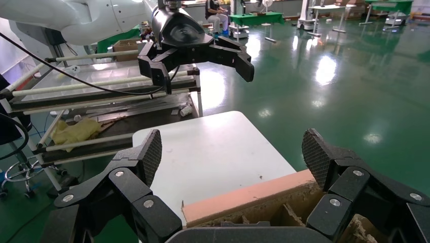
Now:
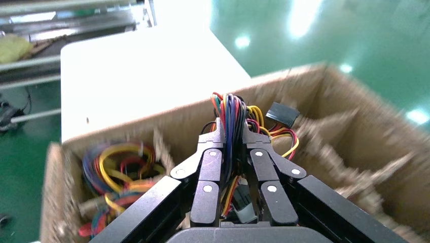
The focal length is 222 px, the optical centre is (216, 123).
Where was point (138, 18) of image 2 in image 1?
[182, 102]
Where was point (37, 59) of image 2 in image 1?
[103, 137]
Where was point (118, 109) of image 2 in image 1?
[181, 187]
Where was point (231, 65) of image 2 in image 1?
[271, 149]
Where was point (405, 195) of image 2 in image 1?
out of view
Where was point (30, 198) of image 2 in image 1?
out of view
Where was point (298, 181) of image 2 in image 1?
on the gripper
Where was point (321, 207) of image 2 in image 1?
on the gripper
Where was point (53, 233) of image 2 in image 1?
out of view
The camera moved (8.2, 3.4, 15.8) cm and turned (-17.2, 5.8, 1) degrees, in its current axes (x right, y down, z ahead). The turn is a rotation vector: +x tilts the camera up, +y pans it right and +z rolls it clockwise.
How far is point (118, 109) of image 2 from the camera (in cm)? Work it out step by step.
Same point in image 1: (181, 187)
Lens distortion: small
Without the rotation = (181, 187) rotated by (17.2, -5.8, -1) degrees = (160, 120)
Shift in x = 160 − 118 = 42 px
Pixels from centre = 160 − 216 = -56 px
Depth = (focal length × move right − pixels from centre × move ahead) / shift = (222 × 8.2 − (-56) × 15.8) / 42 = (1820.4 − (-884.8)) / 42 = 2705.2 / 42 = 64.4 cm
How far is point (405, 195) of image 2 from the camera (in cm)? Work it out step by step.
Same point in image 1: out of view, so can't triangulate
Depth ≈ 27.1 cm
